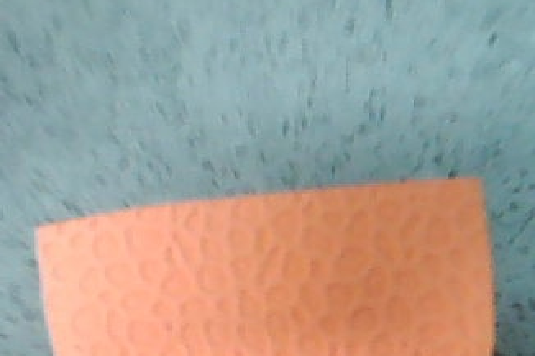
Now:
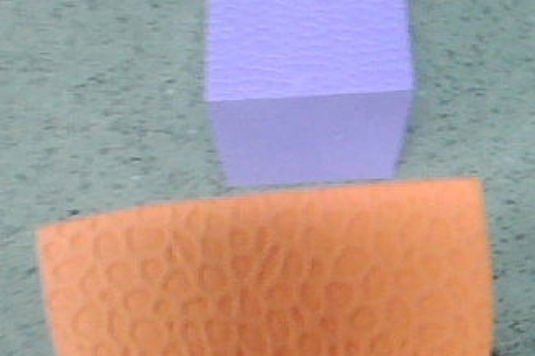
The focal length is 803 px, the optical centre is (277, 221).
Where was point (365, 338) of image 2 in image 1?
moved
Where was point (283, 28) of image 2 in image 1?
out of view
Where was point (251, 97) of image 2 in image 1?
out of view
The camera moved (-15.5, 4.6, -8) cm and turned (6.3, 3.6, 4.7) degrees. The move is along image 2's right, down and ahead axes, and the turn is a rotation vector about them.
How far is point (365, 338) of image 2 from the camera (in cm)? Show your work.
Same point in image 1: it moved, so can't triangulate
Depth by eye ≈ 10.2 cm
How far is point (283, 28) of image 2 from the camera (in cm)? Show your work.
Same point in image 1: out of view, so can't triangulate
Depth by eye ≈ 24.1 cm
